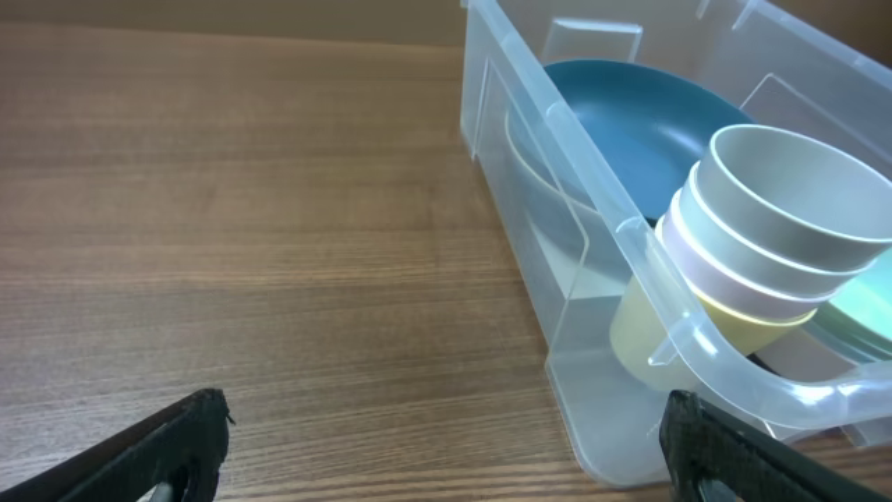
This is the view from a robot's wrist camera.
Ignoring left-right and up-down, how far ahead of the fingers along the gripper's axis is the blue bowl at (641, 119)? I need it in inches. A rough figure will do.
That'd be 13 inches.
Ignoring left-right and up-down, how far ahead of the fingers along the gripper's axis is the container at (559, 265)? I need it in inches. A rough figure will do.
That'd be 6 inches.
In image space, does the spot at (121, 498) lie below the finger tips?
Yes.
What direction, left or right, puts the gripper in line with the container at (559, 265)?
Right, judging by the image.
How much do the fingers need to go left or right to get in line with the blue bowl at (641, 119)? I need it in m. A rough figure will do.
Just about 0.17 metres right.
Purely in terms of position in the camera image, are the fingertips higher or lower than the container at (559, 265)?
In the camera image, the fingertips appear lower than the container at (559, 265).
